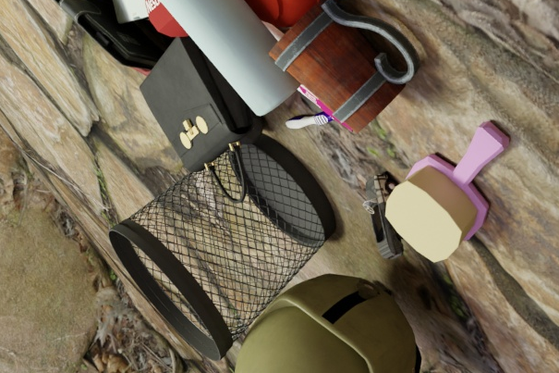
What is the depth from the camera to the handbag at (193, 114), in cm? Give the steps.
Edge pixels: (164, 50), (226, 150)
Physical span across the line of sight ≈ 14.3 cm
Span in pixels = sqrt((226 - 164)^2 + (150 - 50)^2) = 118 px
Focal length ≈ 850 px
Depth = focal length * physical span / span in pixels = 850 * 14.3 / 118 = 103.0 cm
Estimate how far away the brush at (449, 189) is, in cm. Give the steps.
Edge pixels: (404, 242), (509, 137)
Physical span across the line of sight ≈ 14.4 cm
Span in pixels = sqrt((509 - 404)^2 + (242 - 137)^2) = 148 px
Depth = focal length * physical span / span in pixels = 850 * 14.4 / 148 = 82.7 cm
